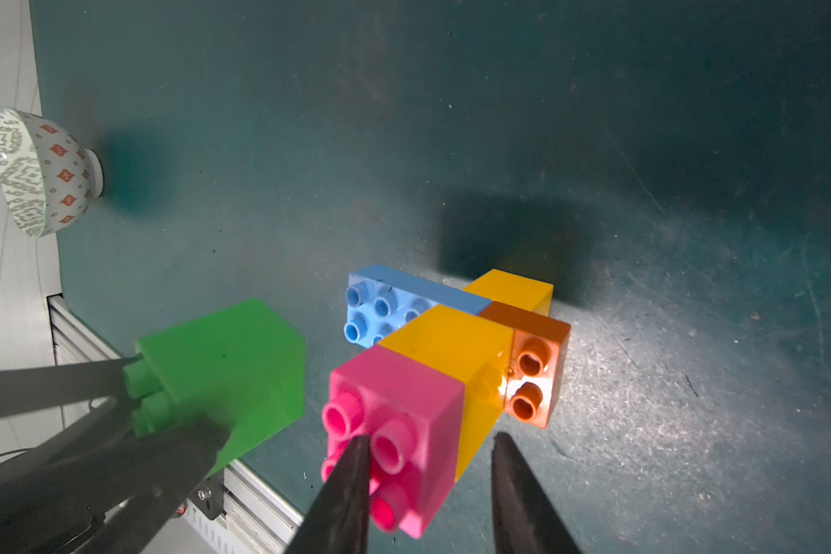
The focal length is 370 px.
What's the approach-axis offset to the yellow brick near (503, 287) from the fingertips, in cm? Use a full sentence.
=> Depth-wise, along the approach, the yellow brick near (503, 287) lies in front of the fingers by 8.1 cm.
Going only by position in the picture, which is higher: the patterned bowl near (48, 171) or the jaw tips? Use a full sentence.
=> In the picture, the patterned bowl near (48, 171) appears higher than the jaw tips.
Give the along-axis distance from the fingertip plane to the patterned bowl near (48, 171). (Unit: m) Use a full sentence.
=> Looking down the gripper's axis, the fingertips are behind the patterned bowl near (48, 171) by 0.273 m.
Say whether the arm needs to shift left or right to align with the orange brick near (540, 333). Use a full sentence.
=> In the photo, the orange brick near (540, 333) is found to the right of the gripper.
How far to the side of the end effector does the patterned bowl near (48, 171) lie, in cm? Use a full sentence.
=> The arm's lateral step to align the jaws with the patterned bowl near (48, 171) is 34.9 cm left.
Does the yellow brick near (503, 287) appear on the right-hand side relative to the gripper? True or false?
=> true
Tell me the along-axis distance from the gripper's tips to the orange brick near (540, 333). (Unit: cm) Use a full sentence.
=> Moving straight along its axis, the tool tip reaches the level of the orange brick near (540, 333) after 3.9 cm.
